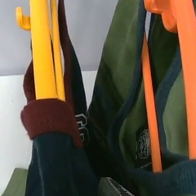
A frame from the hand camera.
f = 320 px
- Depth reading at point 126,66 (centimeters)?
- 29.5 cm
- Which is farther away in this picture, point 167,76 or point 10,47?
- point 10,47
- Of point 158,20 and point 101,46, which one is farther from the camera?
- point 101,46
